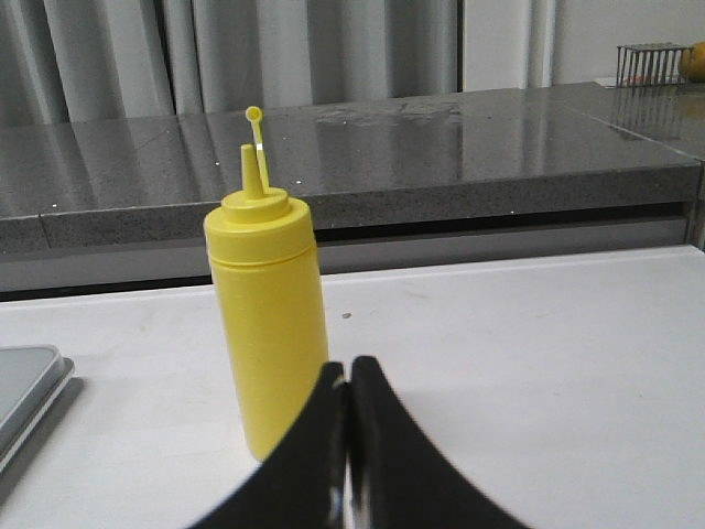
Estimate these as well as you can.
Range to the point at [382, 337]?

Maybe 47.8 centimetres.

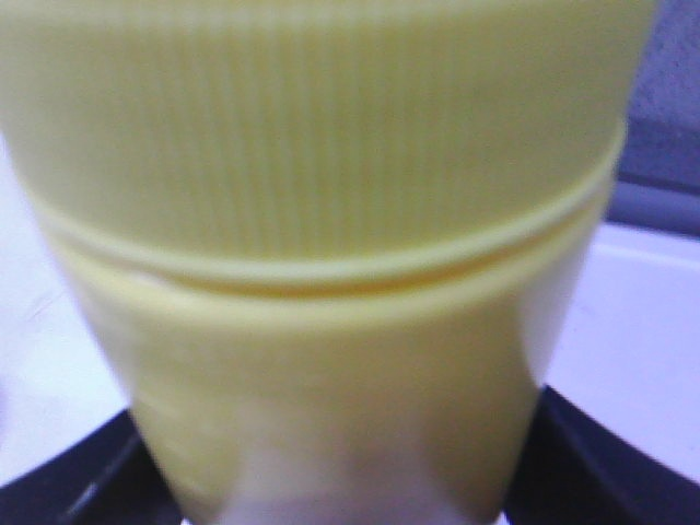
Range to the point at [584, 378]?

Maybe 29.2 centimetres.

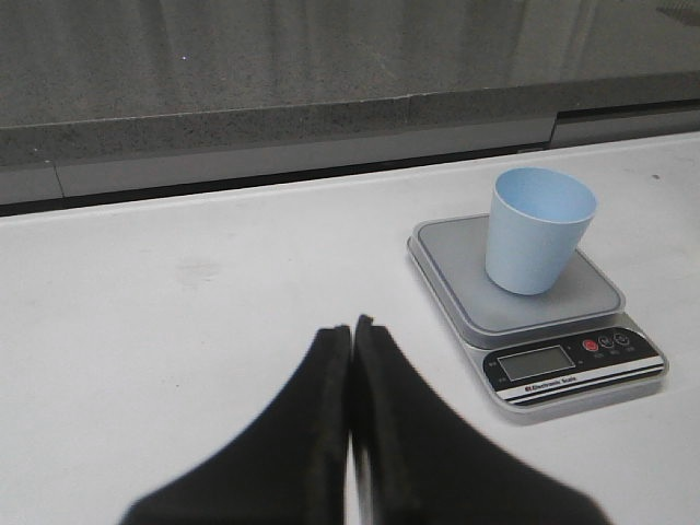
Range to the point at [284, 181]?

Maybe 63.1 centimetres.

